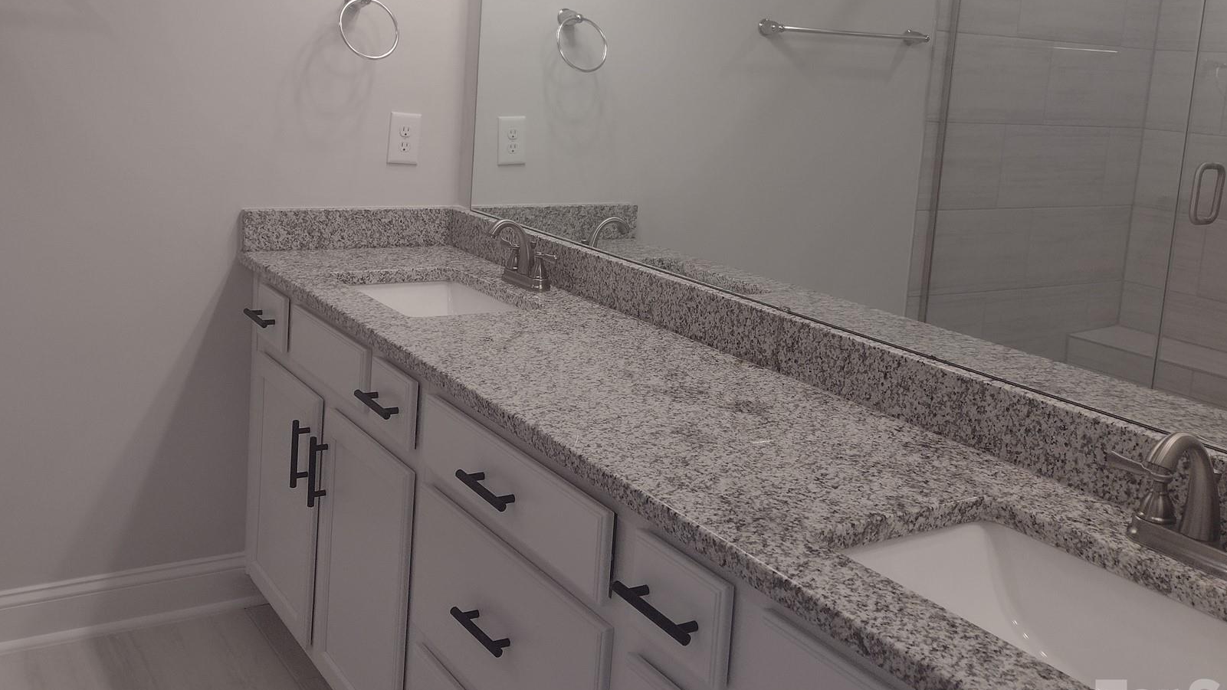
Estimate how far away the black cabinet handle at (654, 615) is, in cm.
143.6
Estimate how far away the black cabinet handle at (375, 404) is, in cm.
216.2
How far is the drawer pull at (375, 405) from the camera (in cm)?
216.2
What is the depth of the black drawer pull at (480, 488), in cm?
180.5
